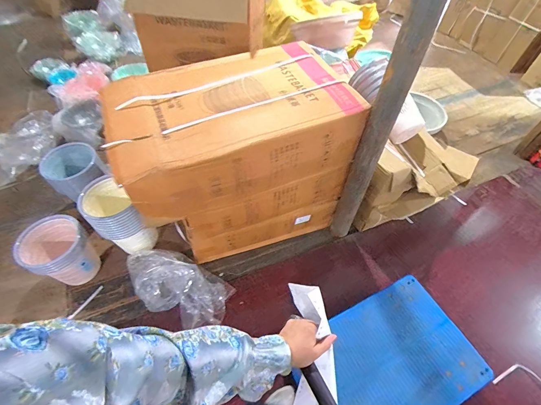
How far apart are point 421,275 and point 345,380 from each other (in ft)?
2.45

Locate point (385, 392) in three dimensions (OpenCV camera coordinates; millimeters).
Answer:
(446, 737, 1137)

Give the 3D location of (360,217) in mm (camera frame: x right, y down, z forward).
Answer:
(501, 82, 1627)

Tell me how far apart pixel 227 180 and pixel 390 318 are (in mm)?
943

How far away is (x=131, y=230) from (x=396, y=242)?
4.754 ft

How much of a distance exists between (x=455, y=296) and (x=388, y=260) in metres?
0.35

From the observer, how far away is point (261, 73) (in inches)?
46.96

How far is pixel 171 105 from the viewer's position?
1.11m

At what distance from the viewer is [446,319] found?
128.6 cm

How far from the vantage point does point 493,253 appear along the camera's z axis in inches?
68.76

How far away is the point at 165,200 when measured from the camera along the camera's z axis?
41.08 inches

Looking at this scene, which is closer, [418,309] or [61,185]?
[418,309]

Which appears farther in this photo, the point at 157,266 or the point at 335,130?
the point at 157,266

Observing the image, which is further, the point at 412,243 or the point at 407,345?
the point at 412,243

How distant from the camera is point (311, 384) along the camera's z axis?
20.76 inches

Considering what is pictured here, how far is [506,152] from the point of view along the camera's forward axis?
224.5 cm

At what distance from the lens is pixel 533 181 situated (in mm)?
2059

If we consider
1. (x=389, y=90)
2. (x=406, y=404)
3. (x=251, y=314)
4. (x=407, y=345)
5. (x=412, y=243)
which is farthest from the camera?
(x=412, y=243)

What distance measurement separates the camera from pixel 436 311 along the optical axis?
1.31 metres

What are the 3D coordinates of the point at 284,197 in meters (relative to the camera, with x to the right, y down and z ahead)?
(0.063, -0.025, 1.324)

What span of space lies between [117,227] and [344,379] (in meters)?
1.20

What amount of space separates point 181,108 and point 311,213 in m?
0.82

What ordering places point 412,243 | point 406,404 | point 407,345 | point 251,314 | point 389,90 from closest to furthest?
1. point 389,90
2. point 406,404
3. point 407,345
4. point 251,314
5. point 412,243
